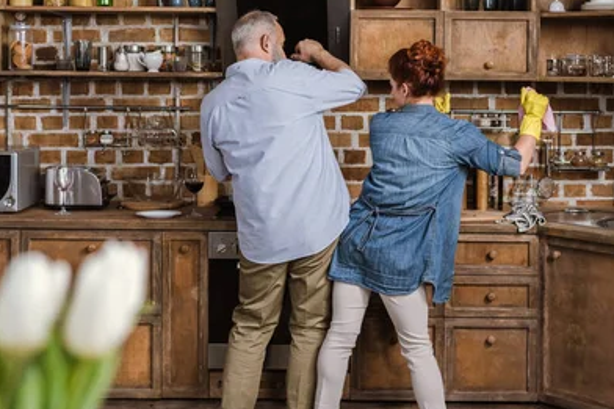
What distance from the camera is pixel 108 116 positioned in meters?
5.04

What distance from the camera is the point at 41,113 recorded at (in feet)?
16.5

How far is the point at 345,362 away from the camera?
13.3 feet

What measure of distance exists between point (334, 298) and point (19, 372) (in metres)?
3.08

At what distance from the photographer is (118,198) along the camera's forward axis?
199 inches

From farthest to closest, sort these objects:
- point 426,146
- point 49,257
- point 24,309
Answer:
point 49,257 → point 426,146 → point 24,309

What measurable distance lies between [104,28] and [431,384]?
2.39m

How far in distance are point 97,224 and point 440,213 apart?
151 centimetres

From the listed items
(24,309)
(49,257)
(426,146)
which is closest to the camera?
(24,309)

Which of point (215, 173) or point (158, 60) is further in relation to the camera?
point (158, 60)

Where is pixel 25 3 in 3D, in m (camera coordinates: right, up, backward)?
(-1.33, 0.95, -4.80)

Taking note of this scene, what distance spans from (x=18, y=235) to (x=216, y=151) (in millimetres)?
1105

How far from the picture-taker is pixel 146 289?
4.47 m

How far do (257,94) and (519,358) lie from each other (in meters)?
1.67

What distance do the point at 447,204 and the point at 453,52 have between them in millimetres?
1044

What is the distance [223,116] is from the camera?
383cm

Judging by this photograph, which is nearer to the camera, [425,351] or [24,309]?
[24,309]

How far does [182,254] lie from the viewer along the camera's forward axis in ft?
14.5

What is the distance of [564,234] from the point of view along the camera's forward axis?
4305 mm

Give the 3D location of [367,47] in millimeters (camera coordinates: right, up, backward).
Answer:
(278, 722, -4682)

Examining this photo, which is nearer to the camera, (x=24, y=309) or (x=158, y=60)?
(x=24, y=309)

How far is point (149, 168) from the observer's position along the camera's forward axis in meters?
5.06

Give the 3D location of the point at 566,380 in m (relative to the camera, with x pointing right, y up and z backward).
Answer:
(1.10, -0.74, -4.37)
